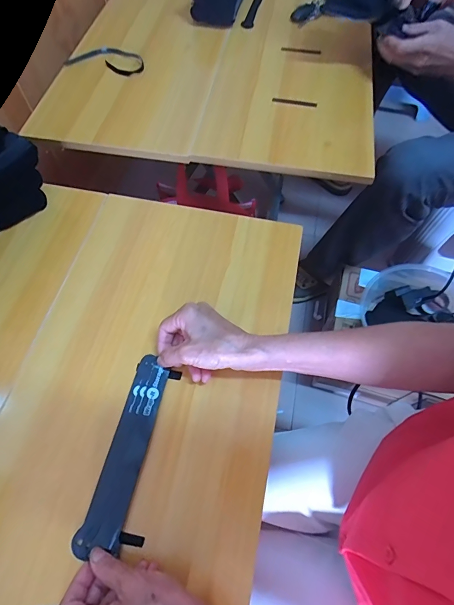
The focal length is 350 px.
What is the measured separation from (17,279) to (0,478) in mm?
278

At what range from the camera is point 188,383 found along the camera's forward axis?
0.400 metres

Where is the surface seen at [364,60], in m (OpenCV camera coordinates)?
(0.272, -0.478, 0.692)

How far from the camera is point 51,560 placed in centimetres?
32.6

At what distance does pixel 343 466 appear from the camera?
16.78 inches

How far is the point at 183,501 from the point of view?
34.5 centimetres

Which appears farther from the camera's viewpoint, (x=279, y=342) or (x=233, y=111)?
(x=233, y=111)

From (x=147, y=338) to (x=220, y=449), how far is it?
0.156m

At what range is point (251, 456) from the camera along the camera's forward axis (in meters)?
0.365

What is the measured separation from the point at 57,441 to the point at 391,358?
0.352m

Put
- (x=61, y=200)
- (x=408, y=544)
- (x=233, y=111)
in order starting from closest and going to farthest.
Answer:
1. (x=408, y=544)
2. (x=61, y=200)
3. (x=233, y=111)

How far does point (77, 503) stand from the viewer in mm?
347

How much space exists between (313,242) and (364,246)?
0.366 metres

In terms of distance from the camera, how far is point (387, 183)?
0.597 m

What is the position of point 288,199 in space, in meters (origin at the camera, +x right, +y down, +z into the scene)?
(0.207, -0.344, 1.174)

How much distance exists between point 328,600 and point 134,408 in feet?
0.973

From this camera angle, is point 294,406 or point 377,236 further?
point 294,406

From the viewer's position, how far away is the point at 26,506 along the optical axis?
35.1 cm

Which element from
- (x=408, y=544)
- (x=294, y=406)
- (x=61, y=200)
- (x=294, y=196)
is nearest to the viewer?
(x=408, y=544)

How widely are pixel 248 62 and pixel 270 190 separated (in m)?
0.468

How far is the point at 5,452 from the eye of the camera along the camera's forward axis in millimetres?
368

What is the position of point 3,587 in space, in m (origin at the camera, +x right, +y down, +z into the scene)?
(-0.205, 0.262, 0.322)
